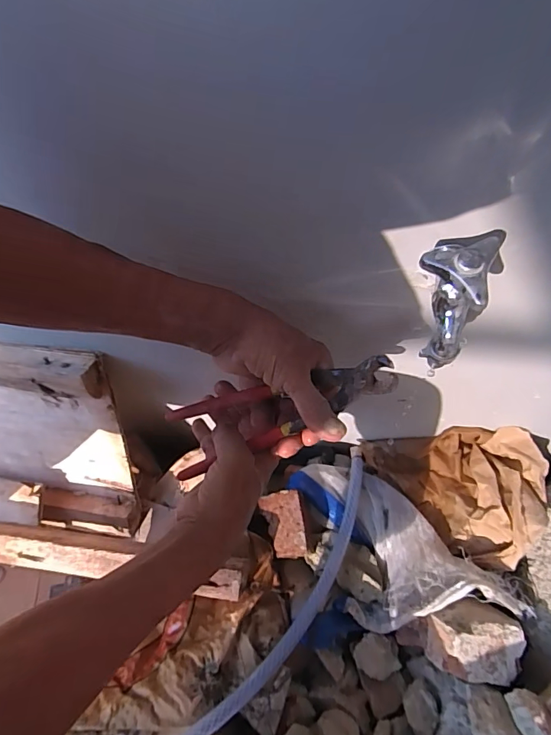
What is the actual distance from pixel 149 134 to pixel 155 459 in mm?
658

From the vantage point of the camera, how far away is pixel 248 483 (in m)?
0.354

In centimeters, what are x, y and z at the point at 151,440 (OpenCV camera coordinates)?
(-23.3, 13.6, 82.1)

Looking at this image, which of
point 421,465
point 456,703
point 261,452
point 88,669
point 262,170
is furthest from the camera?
point 421,465

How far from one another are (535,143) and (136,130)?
24.4cm

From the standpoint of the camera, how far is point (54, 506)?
2.366 feet

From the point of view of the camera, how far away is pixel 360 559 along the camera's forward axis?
0.641m

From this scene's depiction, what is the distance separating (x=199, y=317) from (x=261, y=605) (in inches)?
18.44

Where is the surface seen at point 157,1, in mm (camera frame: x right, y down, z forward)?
(-58, -180, 217)

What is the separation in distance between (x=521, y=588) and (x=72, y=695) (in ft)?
1.807

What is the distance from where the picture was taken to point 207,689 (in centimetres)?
53.1

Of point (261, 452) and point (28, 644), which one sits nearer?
point (28, 644)

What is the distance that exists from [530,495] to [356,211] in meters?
0.473

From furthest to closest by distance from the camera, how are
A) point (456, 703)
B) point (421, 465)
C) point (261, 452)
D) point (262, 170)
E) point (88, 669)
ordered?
point (421, 465), point (456, 703), point (261, 452), point (262, 170), point (88, 669)

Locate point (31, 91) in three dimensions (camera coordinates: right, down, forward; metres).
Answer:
(-0.152, -0.171, 0.273)

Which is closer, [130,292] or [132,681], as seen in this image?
[130,292]

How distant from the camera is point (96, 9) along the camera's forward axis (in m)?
0.225

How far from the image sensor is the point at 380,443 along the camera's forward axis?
724 mm

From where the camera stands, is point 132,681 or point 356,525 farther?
point 356,525

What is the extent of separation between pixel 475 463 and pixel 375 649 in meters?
0.286

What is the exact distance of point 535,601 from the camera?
0.574 m

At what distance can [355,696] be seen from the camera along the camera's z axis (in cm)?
57.0

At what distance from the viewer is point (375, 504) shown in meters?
0.682
